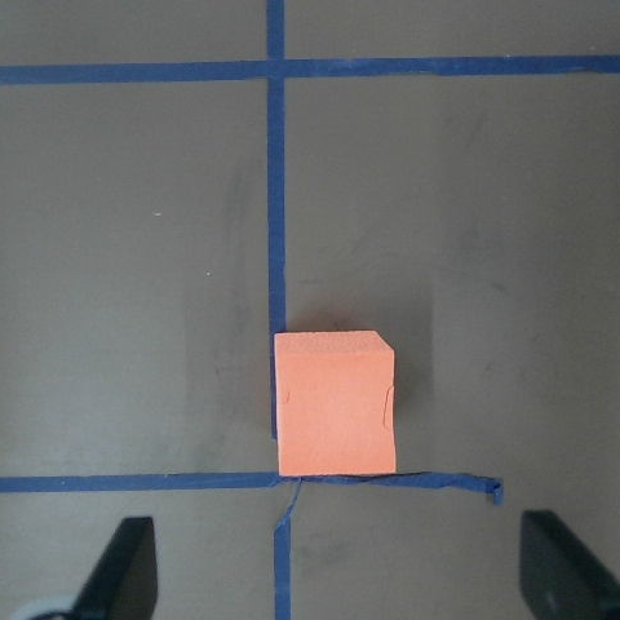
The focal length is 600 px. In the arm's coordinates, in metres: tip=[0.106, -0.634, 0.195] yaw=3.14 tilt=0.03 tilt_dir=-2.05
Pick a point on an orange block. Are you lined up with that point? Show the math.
Orange block: pixel (333, 375)
Where the gripper would land: (311, 406)
Gap right in the image ≈ 0.012 m
Gap up in the image ≈ 0.015 m
Image right, in the arm's axes = (cos(yaw), sin(yaw)) = (cos(3.14), sin(3.14)) = (-1.000, 0.002)
Image up, in the arm's axes = (-sin(yaw), cos(yaw)) = (-0.002, -1.000)
Move = gap right × image right + gap up × image up = 0.012 × (-1.000, 0.002) + 0.015 × (-0.002, -1.000) = (-0.012, -0.015) m
New position = tip + move = (0.106, -0.634) + (-0.012, -0.015) = (0.094, -0.649) m
Distance to move = √((-0.012)² + (-0.015)²) = 0.019 m
Lined up (within 0.02 m)? 0.019 < 0.02, so yes
